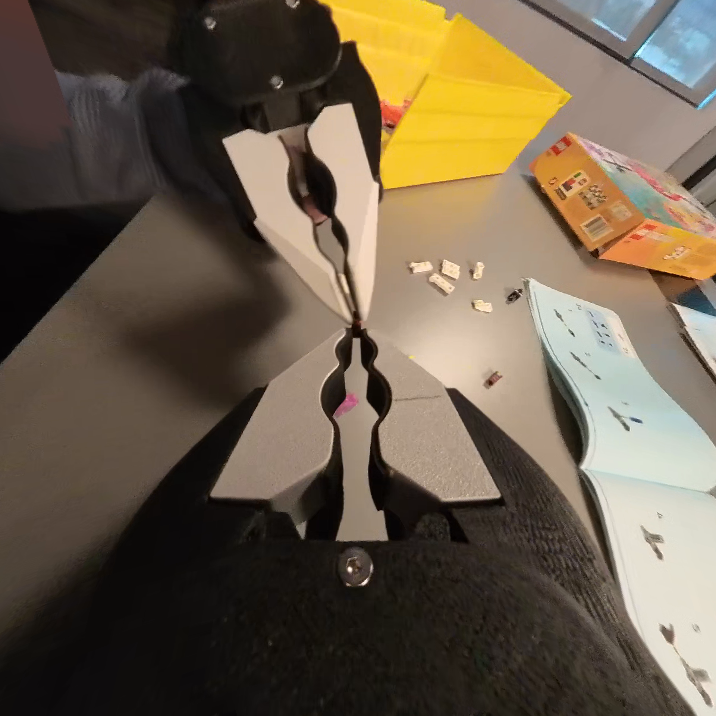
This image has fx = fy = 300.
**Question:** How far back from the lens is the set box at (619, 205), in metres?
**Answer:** 0.367 m.

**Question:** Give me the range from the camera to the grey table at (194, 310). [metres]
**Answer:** 0.179 m.

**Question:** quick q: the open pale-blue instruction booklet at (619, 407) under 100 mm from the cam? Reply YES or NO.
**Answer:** NO.

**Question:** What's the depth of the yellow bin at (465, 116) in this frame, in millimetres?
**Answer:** 286 mm.

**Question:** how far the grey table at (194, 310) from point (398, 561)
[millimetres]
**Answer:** 178 mm.

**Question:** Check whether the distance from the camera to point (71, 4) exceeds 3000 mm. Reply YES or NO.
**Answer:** NO.

